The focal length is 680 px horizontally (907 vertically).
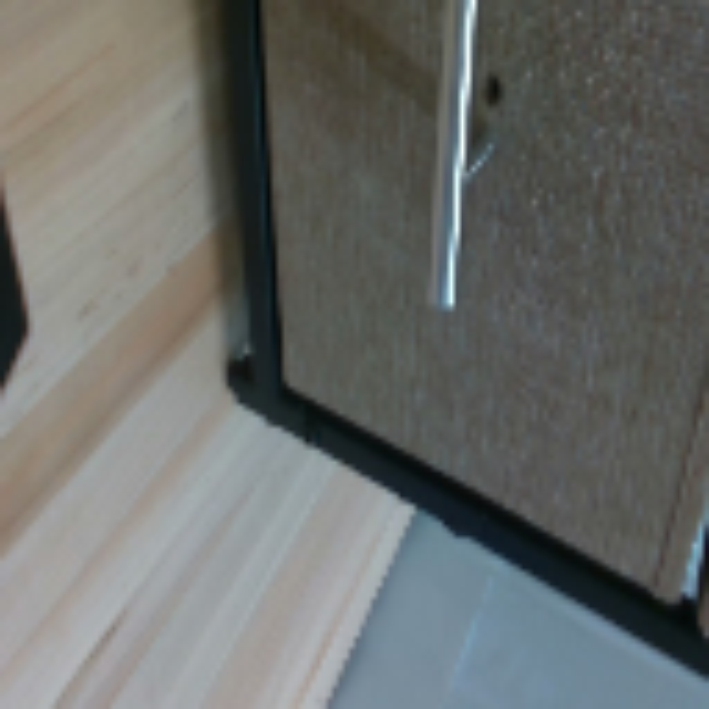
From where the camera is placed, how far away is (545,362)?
10.36 inches

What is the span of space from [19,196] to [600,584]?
9.82 inches

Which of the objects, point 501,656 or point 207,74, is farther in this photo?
point 501,656

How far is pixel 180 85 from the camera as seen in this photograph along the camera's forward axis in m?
0.282

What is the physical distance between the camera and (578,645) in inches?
26.00

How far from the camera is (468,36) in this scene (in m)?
0.209

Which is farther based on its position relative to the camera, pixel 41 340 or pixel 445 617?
pixel 445 617

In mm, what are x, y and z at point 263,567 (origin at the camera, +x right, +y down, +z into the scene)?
(-62, 107, 457)

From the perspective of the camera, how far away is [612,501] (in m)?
0.271

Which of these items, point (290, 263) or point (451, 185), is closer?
point (451, 185)

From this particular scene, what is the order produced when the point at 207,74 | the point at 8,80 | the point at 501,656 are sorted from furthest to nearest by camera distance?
the point at 501,656
the point at 207,74
the point at 8,80

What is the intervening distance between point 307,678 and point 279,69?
16.62 inches

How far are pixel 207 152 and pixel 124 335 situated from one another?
2.83 inches

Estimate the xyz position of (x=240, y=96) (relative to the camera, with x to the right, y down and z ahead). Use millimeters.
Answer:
(-48, -80, 288)

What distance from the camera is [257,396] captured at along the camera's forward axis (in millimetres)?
358

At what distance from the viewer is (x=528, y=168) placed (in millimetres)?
236

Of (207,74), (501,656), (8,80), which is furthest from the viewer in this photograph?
(501,656)

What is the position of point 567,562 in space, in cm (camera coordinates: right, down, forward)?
(9.1, 6.7, 29.5)

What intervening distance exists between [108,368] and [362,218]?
0.376 feet

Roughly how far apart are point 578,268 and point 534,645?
19.47 inches

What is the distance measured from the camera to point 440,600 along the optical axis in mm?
708

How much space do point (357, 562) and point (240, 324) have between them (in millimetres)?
310

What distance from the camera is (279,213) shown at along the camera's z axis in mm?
304
